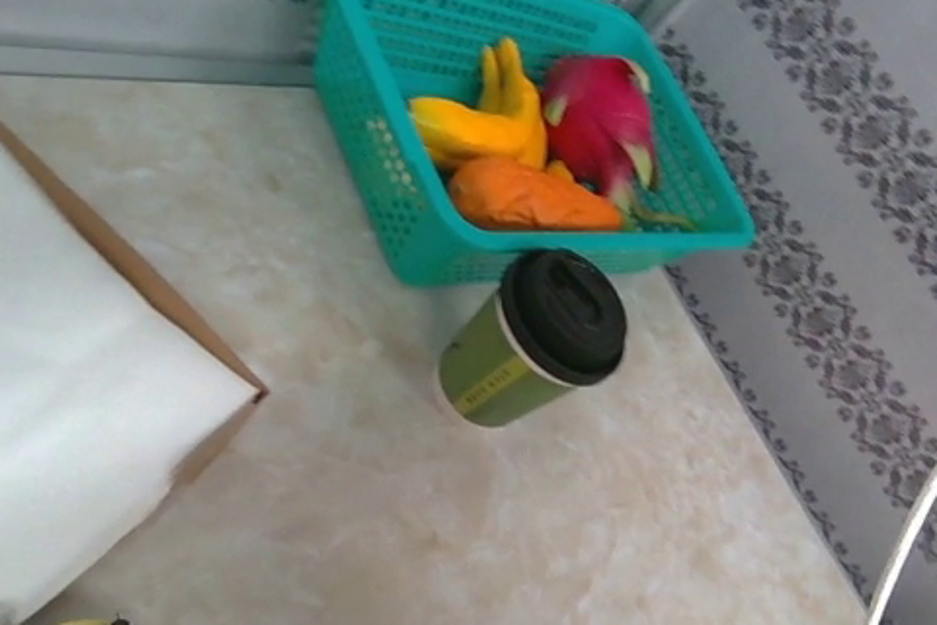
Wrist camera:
- the black lid at pixel x=561, y=305 measured width: 3 in
- the teal basket range from camera: 23 in
- the black lid at pixel x=561, y=305 distance from lens: 17 in
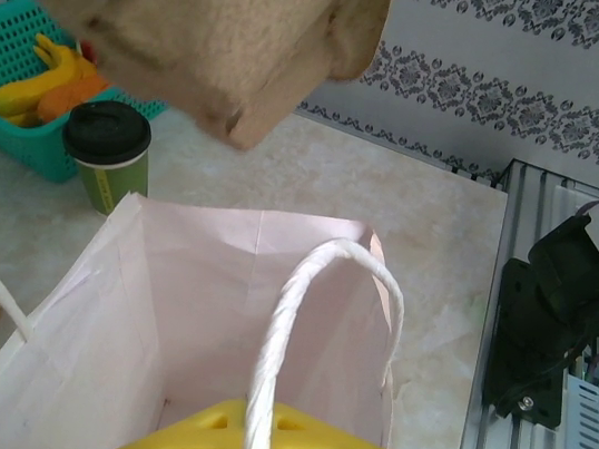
- the black lid at pixel x=105, y=132 range from camera: 17 in
- the bag distance from lens: 11 in
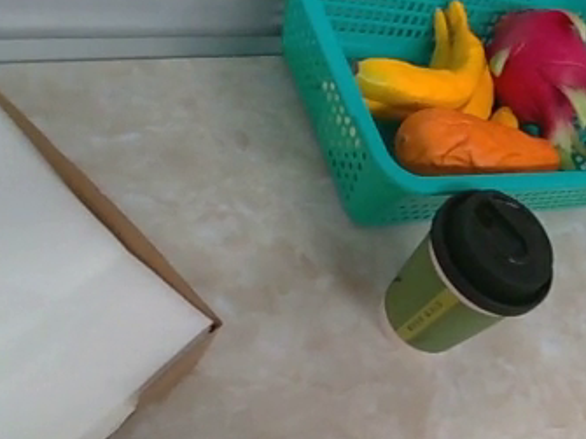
- the black lid at pixel x=492, y=245 range from camera: 17 in
